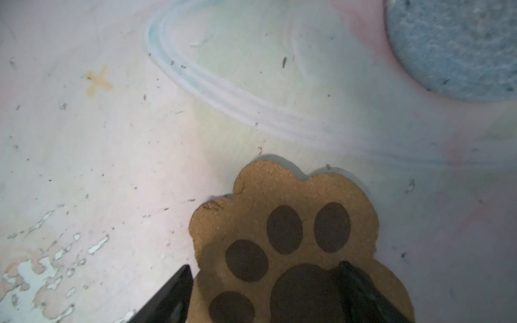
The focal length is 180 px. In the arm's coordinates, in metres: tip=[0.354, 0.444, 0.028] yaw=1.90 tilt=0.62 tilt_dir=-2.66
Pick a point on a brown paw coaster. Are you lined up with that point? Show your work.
Brown paw coaster: pixel (271, 237)
Where the gripper would land if lowered straight down: (262, 264)
Error right in the image ≈ 0.005 m
Error up in the image ≈ 0.014 m
Image right, in the arm's axes = (cos(yaw), sin(yaw)) = (cos(1.90), sin(1.90)) = (-0.323, 0.946)
Image up, in the arm's axes = (-sin(yaw), cos(yaw)) = (-0.946, -0.323)
Move = error right × image right + error up × image up = 0.005 × (-0.323, 0.946) + 0.014 × (-0.946, -0.323) = (-0.015, 0.000) m
Target = tip + move = (0.354, 0.444) + (-0.015, 0.000) = (0.339, 0.444) m
Distance to move = √((-0.015)² + 0.000²) = 0.015 m
Lined up (within 0.02 m)? 0.015 < 0.02, so yes
